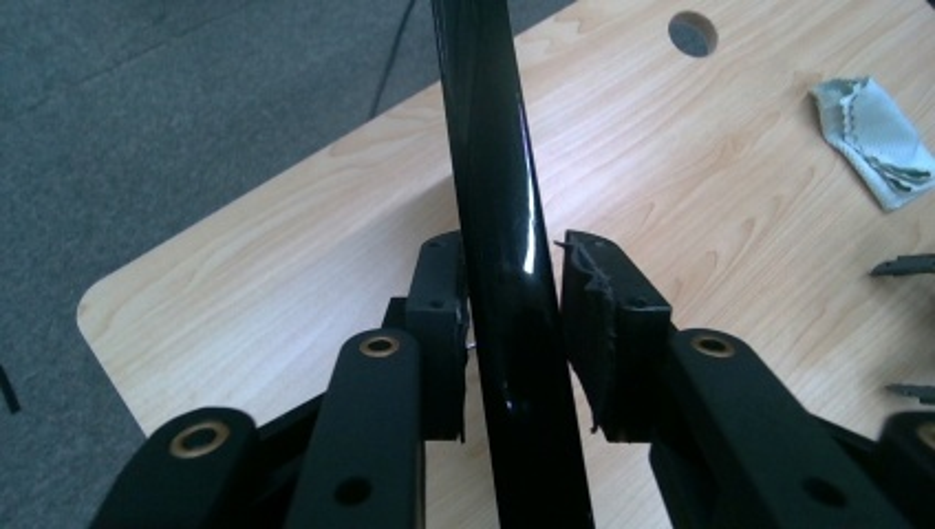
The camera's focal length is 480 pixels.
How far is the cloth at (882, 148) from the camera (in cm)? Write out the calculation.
Actual size ≈ 12.3 cm
Edge pixels: (828, 81), (918, 193)
Size in pixels = √((918 - 828)² + (193 - 81)²) = 144 px
Depth = focal length · actual size / size in pixels = 480 · 12.3 / 144 = 41.0 cm
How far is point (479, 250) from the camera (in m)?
0.10
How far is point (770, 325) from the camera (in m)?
0.39
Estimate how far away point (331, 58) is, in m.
1.12
